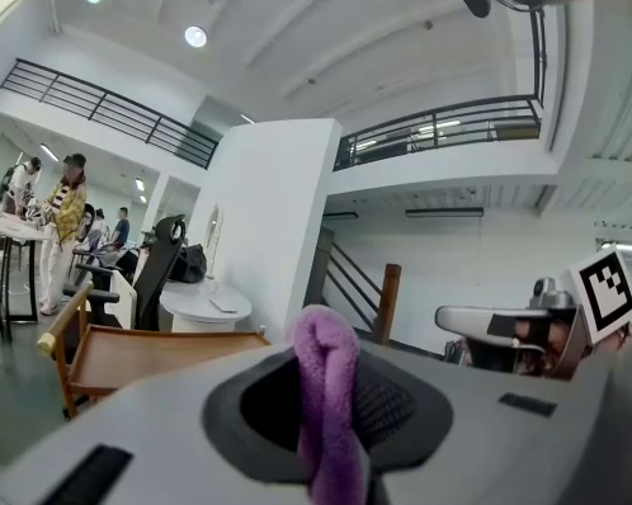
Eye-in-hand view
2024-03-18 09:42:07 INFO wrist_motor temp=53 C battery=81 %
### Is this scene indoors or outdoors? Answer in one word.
Indoors

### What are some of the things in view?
There is a fuzzy purple item, a wooden-framed piece of furniture, a round white table, a black chair, dark railings and several people.

### Seen from the camera, which is farther off, the point at 154,352 or the surface at 344,217?
surface at 344,217

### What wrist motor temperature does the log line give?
The log line gives a wrist motor temperature of 53 C.

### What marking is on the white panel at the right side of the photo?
A black and white square marker

